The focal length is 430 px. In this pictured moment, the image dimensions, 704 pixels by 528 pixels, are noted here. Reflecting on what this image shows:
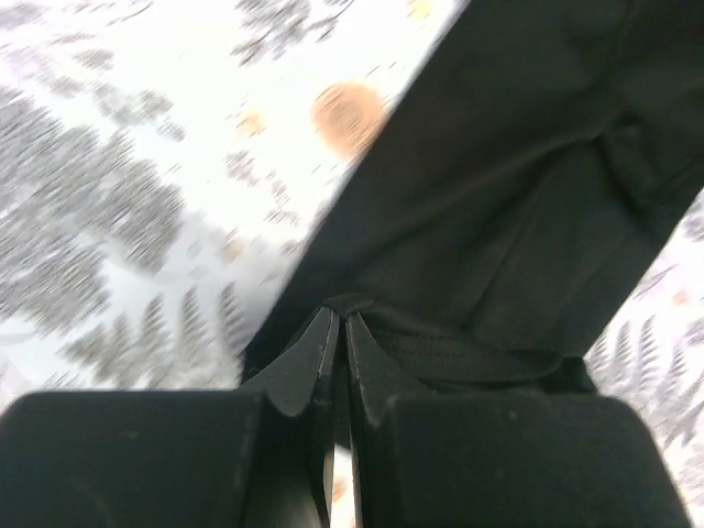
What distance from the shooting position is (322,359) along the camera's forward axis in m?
0.098

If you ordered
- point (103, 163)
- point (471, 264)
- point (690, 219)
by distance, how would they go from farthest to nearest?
1. point (690, 219)
2. point (471, 264)
3. point (103, 163)

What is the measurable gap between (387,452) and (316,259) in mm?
206

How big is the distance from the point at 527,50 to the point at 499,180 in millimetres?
75

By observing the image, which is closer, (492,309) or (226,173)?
(226,173)

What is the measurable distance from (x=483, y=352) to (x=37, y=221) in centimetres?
25.3

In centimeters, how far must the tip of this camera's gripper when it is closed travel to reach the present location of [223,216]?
10.7

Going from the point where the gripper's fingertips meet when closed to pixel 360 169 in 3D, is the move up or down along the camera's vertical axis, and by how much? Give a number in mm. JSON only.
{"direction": "up", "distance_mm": 72}

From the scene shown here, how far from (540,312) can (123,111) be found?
264mm

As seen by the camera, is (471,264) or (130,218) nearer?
(130,218)

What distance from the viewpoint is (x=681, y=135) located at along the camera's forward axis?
277 mm

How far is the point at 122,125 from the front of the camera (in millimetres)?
207

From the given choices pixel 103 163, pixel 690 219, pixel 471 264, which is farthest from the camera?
pixel 690 219

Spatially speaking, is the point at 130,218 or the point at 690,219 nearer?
the point at 130,218

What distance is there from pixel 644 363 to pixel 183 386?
31.2 centimetres

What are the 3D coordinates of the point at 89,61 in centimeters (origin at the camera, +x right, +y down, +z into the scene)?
(-11.9, -9.7, 19.9)

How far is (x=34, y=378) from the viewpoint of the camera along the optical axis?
218 millimetres

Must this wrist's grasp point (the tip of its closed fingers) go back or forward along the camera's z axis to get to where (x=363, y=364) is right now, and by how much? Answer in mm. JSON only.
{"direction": "back", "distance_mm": 55}

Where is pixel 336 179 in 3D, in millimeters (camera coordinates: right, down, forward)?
(-4, -48, 234)

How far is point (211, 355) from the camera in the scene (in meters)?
0.236

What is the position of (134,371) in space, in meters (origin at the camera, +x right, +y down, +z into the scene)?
(-0.111, 0.055, 0.228)

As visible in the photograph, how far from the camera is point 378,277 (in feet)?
0.820

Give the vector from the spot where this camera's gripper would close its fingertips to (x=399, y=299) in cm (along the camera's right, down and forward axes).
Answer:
(3.5, 0.1, 10.5)

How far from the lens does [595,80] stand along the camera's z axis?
0.840ft

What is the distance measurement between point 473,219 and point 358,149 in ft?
0.266

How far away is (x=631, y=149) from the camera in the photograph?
0.886 ft

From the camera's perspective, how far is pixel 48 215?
0.206 meters
